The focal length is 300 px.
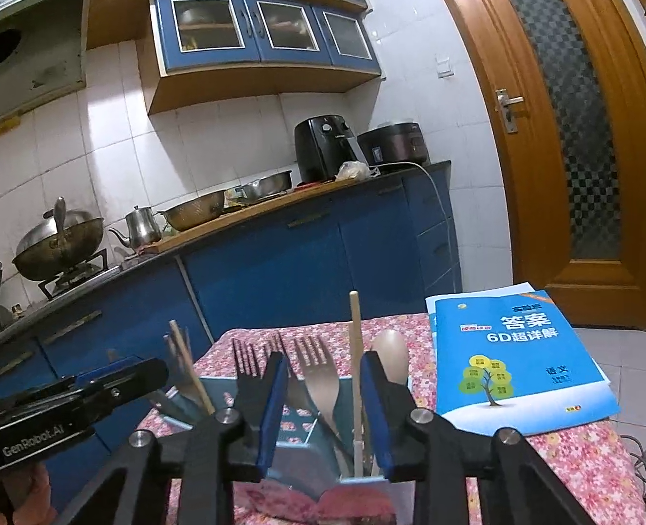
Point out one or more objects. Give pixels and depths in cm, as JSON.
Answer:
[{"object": "metal fork", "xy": [318, 375], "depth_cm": 19.0}, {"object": "blue booklet", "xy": [515, 360], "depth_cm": 27.0}]

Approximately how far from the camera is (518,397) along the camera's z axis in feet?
0.718

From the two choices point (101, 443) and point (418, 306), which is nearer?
point (101, 443)

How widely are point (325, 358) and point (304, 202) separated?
661 millimetres

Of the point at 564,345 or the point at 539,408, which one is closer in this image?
the point at 539,408

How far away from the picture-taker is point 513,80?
2.718 feet

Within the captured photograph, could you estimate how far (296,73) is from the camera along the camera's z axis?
1.086m

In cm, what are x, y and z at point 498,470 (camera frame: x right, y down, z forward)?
(4.5, 5.2, 5.2)

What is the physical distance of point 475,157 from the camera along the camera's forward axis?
119.4 cm

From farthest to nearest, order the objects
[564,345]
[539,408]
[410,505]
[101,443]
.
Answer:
[101,443], [564,345], [539,408], [410,505]

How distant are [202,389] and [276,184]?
0.930 meters

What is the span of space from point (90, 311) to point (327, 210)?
0.672 m

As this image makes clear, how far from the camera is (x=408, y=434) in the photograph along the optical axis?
7.0 centimetres

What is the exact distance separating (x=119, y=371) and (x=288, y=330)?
1.307 feet

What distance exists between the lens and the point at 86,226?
58.6cm

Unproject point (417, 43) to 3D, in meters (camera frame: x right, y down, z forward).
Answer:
(0.460, -1.086, 1.126)

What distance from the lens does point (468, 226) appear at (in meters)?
1.354

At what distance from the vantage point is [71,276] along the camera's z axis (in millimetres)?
592
